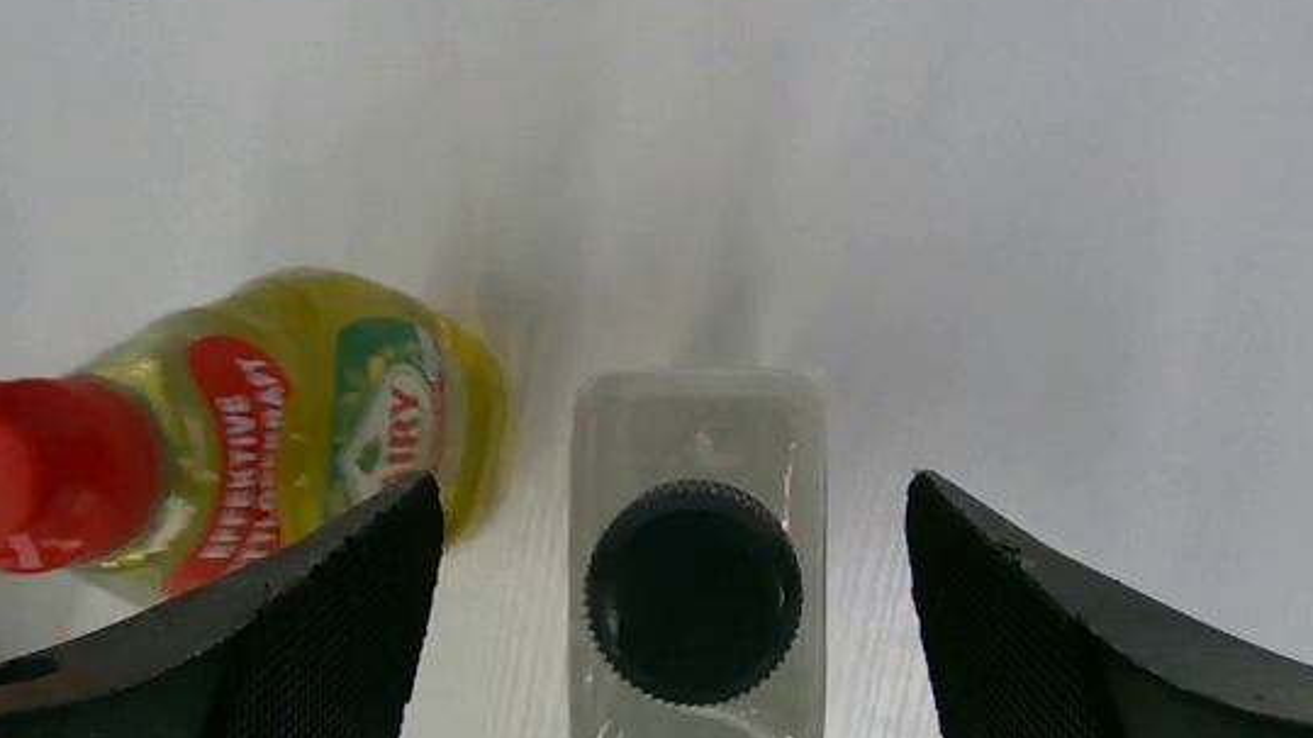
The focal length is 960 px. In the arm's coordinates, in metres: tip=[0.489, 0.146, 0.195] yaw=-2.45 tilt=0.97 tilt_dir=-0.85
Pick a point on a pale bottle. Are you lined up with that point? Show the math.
Pale bottle: pixel (697, 610)
Going straight down, the gripper lands at: (670, 490)
Error right in the picture ≈ 0.004 m
Error up in the picture ≈ -0.017 m
Picture right, in the arm's axes = (cos(yaw), sin(yaw)) = (cos(-2.45), sin(-2.45)) = (-0.770, -0.638)
Picture up, in the arm's axes = (-sin(yaw), cos(yaw)) = (0.638, -0.770)
Move = error right · picture right + error up · picture up = 0.004 · (-0.770, -0.638) + (-0.017) · (0.638, -0.770) = (-0.014, 0.011) m
Goal = tip + move = (0.489, 0.146) + (-0.014, 0.011) = (0.475, 0.157) m
Distance to move = √((-0.014)² + 0.011²) = 0.018 m
Lined up (within 0.02 m)? 0.018 < 0.02, so yes
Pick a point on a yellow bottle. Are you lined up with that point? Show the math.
Yellow bottle: pixel (281, 451)
Going straight down, the gripper lands at: (670, 490)
Error right in the picture ≈ -0.075 m
Error up in the picture ≈ 0.006 m
Picture right, in the arm's axes = (cos(yaw), sin(yaw)) = (cos(-2.45), sin(-2.45)) = (-0.770, -0.638)
Picture up, in the arm's axes = (-sin(yaw), cos(yaw)) = (0.638, -0.770)
Move = error right · picture right + error up · picture up = -0.075 · (-0.770, -0.638) + 0.006 · (0.638, -0.770) = (0.062, 0.043) m
Goal = tip + move = (0.489, 0.146) + (0.062, 0.043) = (0.551, 0.189) m
Distance to move = √(0.062² + 0.043²) = 0.075 m
Lined up (within 0.02 m)? 0.075 ≥ 0.02, so no
